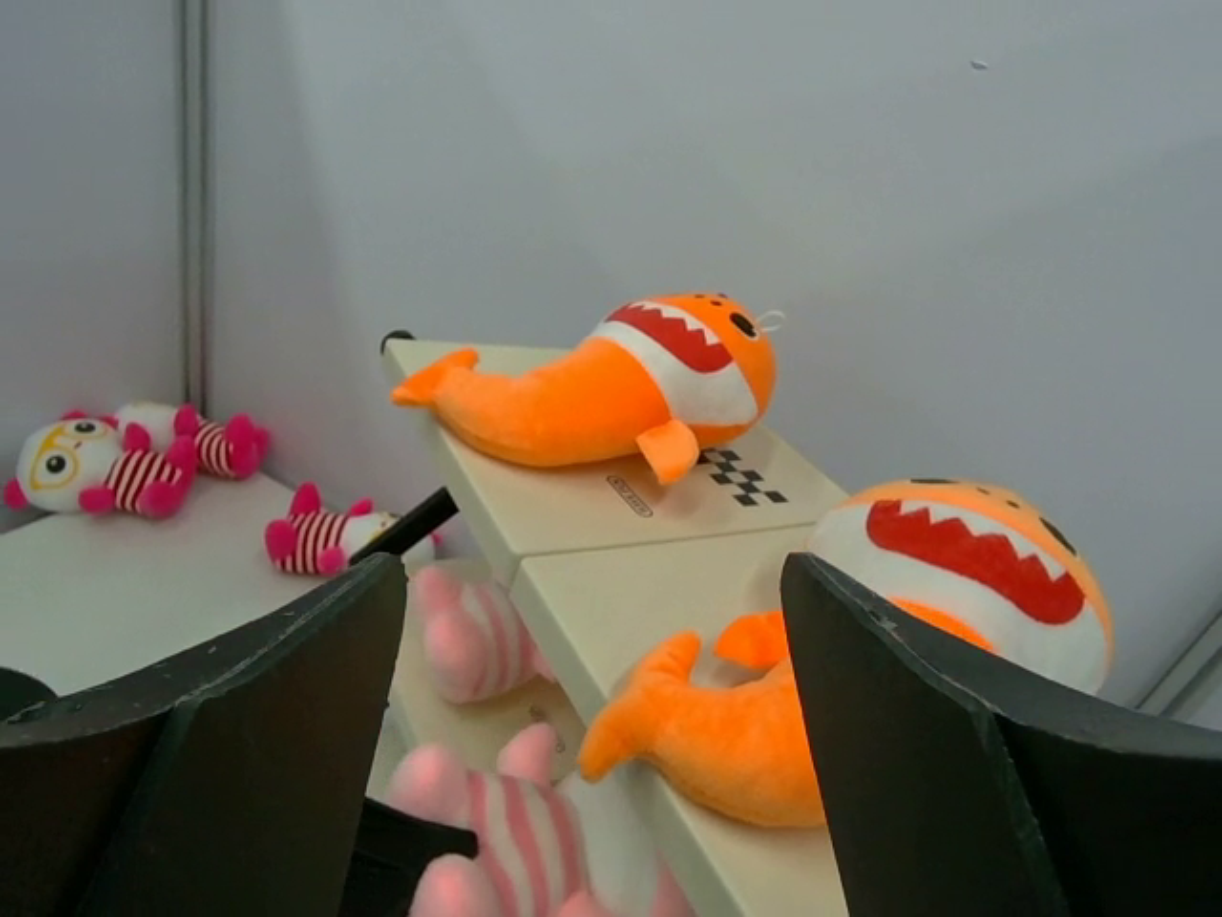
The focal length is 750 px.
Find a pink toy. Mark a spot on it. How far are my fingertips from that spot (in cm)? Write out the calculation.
Where the fingertips would meet: pixel (592, 566), depth ≈ 14.9 cm
Pink toy: pixel (482, 654), depth ≈ 47.7 cm
Forward = object depth − fingertip depth = 47.7 − 14.9 = 32.8 cm
Right of the fingertips ≈ -7.8 cm
Down from the fingertips ≈ 10.1 cm
Distance = √(forward² + right² + down²) = √(32.8² + (-7.8)² + 10.1²) = 35.2 cm
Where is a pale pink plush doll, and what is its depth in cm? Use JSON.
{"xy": [566, 851], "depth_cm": 34.3}
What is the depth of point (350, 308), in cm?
92.1
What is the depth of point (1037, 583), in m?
0.261
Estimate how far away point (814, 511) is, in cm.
45.1
